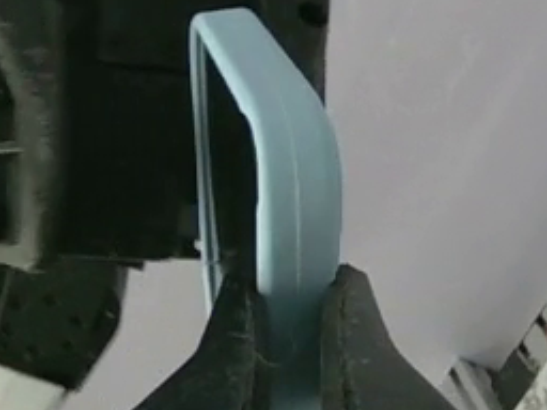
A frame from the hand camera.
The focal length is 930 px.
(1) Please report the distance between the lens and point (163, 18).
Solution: 9.5 inches.
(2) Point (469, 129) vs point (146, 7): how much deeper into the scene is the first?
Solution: 20.7 inches.
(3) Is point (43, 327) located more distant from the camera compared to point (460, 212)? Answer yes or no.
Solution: No.
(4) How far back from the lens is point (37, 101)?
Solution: 7.8 inches.
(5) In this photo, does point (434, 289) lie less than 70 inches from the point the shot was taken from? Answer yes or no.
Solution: Yes.
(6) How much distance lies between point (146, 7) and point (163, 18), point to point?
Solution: 0.2 inches.
